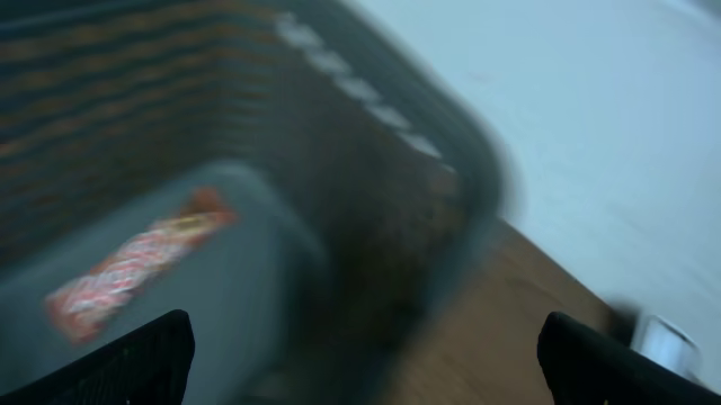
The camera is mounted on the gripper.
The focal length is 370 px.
Should the jaws be shifted right to match up with the red snack bar wrapper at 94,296? Answer yes or no. -> No
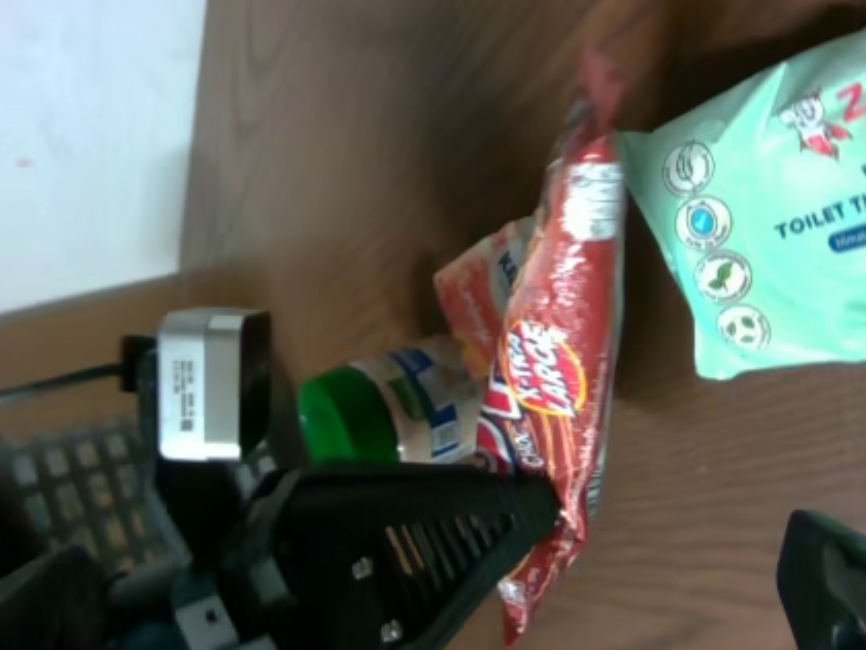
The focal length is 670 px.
Should the jaws be shifted right to match up with the red snack bar wrapper at 543,430? Answer yes or no. -> Yes
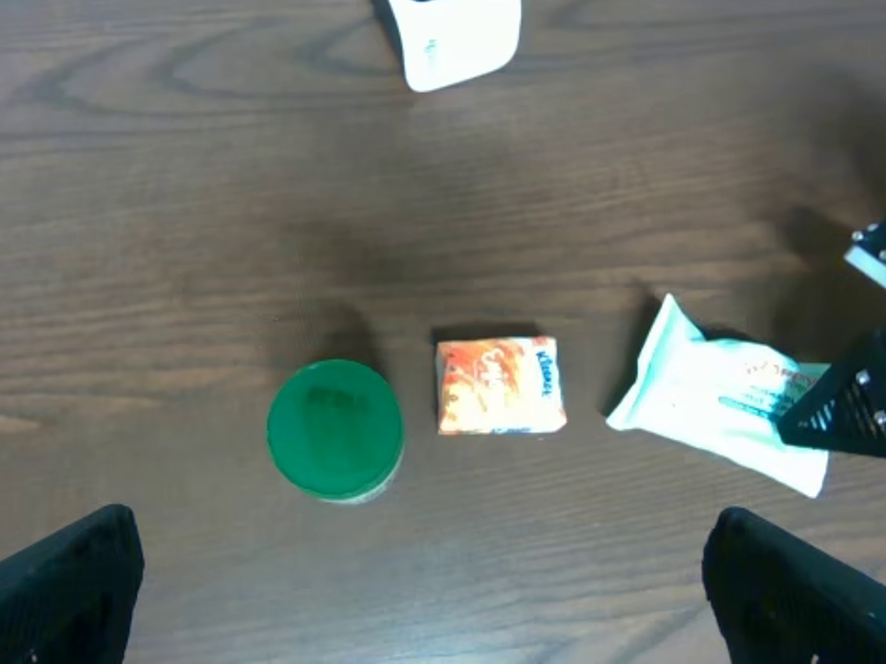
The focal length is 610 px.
Should the jaws be shifted right to match up with the pale green wipes pack? Answer yes or no. -> Yes
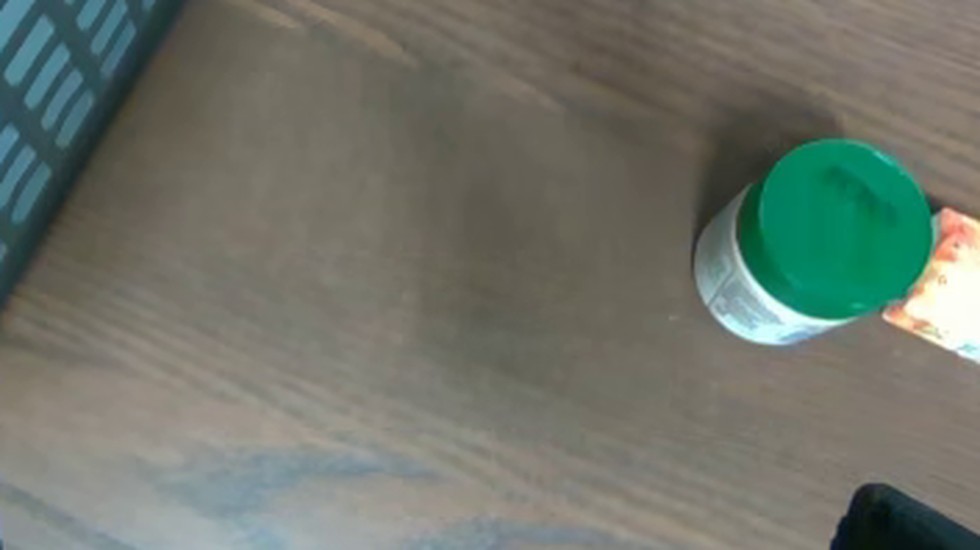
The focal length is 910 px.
Should the jaws be shifted right to match up with the jar? Answer yes or no. -> Yes
